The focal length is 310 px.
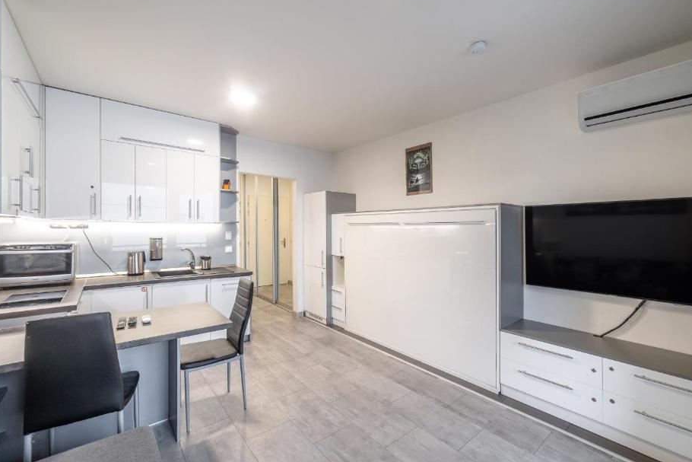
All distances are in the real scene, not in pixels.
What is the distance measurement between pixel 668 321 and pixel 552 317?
742 mm

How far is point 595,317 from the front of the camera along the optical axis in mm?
2377

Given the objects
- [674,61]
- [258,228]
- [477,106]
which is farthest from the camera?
[258,228]

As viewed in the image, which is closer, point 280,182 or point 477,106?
point 477,106

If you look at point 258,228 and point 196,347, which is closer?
point 196,347

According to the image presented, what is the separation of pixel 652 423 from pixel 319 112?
3714 millimetres

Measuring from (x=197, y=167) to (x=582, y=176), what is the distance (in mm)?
4045

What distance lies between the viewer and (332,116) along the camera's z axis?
11.6 feet

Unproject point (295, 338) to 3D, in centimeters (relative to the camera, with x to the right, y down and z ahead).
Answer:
(-64, 139, 406)

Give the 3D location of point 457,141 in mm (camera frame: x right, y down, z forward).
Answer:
(1294, -1040, 3434)

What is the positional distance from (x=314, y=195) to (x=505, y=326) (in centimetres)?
320

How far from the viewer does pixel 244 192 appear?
6545mm

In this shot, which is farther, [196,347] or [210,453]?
[196,347]

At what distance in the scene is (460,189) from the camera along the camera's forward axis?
342 cm

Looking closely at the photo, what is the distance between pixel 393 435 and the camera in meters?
2.20

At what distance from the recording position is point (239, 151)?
14.5 ft

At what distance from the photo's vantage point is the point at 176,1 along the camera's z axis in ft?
5.86

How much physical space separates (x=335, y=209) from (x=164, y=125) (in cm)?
237

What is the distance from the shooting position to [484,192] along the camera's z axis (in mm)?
3178

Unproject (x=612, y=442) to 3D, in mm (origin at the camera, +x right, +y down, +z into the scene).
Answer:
(1821, 1437, 2025)

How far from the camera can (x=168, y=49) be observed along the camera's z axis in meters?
2.27

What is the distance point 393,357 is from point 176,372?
2.16 m

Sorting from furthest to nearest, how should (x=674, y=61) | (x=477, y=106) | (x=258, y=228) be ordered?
(x=258, y=228) → (x=477, y=106) → (x=674, y=61)
